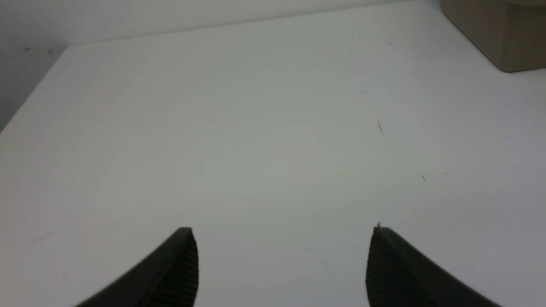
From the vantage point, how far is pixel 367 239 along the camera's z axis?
0.879 feet

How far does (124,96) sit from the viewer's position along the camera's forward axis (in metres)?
0.45

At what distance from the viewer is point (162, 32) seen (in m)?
0.56

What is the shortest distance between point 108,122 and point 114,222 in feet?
0.48

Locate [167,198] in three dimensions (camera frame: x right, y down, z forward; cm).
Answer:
(-8.9, 3.3, 31.9)

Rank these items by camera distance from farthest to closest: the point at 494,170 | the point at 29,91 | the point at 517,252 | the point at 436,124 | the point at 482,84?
the point at 29,91, the point at 482,84, the point at 436,124, the point at 494,170, the point at 517,252

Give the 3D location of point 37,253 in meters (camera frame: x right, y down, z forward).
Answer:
(-0.179, 0.072, 0.291)

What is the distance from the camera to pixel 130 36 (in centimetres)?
56.3

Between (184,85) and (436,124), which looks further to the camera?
(184,85)

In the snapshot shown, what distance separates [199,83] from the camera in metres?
0.45

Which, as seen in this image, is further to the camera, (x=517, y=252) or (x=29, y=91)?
(x=29, y=91)

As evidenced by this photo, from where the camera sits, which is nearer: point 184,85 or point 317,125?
point 317,125

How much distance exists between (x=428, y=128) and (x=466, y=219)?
0.10 metres

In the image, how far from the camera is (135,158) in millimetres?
361

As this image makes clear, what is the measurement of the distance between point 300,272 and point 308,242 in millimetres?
24

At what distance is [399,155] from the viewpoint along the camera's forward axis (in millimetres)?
325

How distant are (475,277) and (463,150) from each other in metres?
0.12

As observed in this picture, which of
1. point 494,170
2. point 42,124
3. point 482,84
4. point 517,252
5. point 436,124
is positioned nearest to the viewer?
point 517,252

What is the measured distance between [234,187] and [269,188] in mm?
29

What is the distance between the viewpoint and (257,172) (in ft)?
1.08

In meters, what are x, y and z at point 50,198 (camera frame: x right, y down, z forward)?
(-0.194, 0.035, 0.334)

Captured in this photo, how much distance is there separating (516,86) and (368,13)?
0.23 m

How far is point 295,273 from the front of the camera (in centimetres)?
25.5
